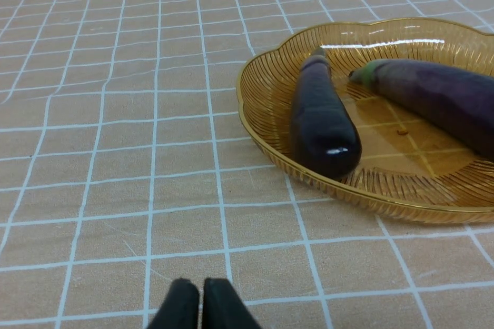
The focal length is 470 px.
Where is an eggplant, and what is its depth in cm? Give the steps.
Position in the image: (326, 145)
Opposite edges: (290, 130), (344, 107)
Apparent size = √((344 − 290)² + (130 − 107)²) = 59 px
Physical size ≈ 3.8 cm
Distance from the camera = focal length × physical size ÷ apparent size = 470 × 3.8 ÷ 59 = 30.3 cm
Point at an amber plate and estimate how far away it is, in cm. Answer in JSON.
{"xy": [422, 180], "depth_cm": 31.5}
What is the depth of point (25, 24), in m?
0.57
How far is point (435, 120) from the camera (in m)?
0.33
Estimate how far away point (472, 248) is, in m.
0.27
